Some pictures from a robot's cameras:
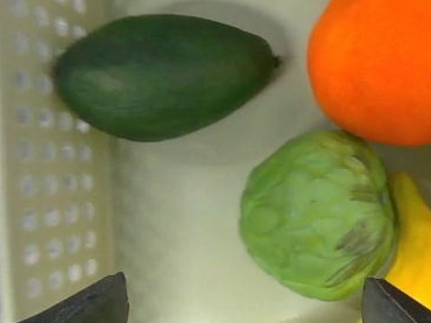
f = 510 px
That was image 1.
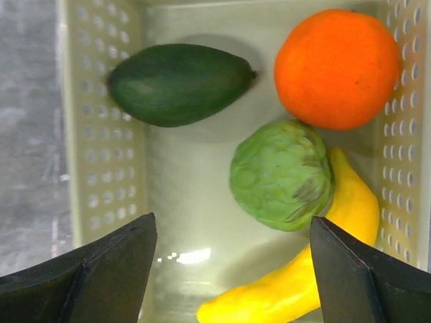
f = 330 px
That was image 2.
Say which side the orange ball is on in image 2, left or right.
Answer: Right.
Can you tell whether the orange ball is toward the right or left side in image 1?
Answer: Right.
